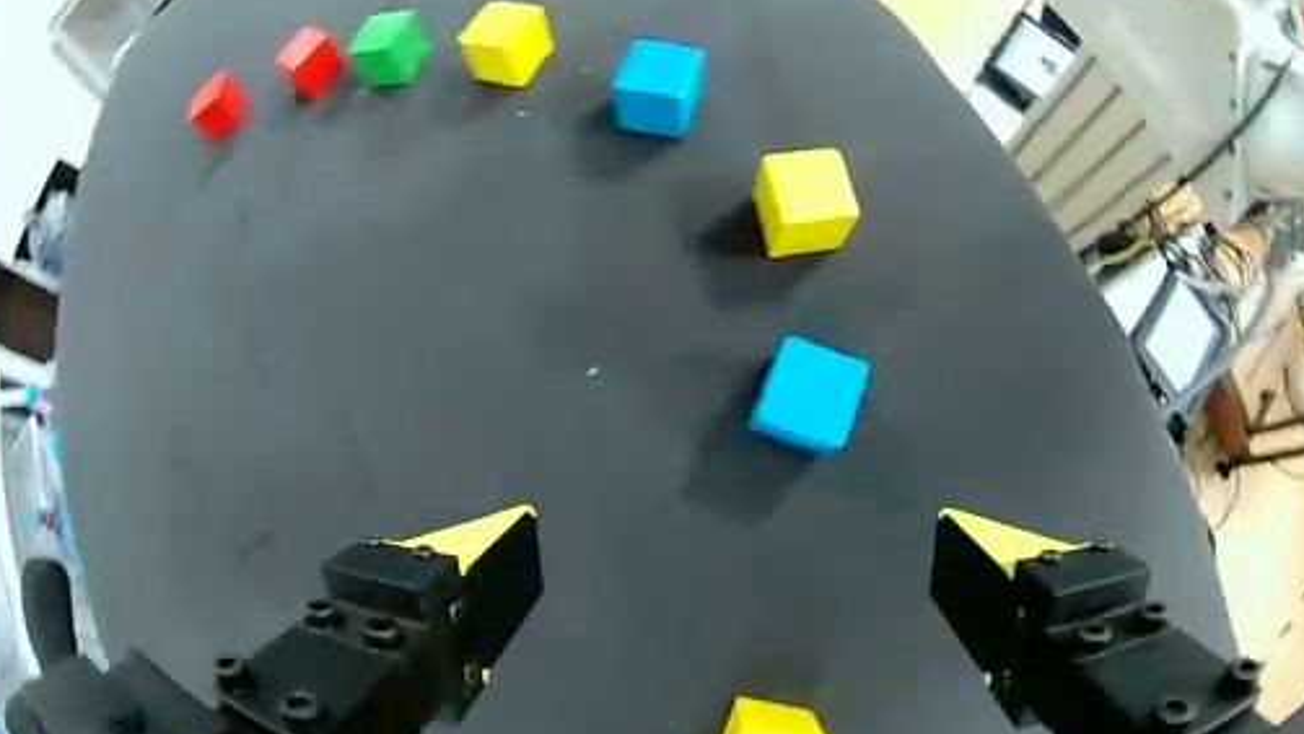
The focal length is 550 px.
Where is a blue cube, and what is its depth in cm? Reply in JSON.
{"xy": [812, 392], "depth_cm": 17.3}
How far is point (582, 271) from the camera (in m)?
0.214
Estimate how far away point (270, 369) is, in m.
0.191
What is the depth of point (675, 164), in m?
0.231
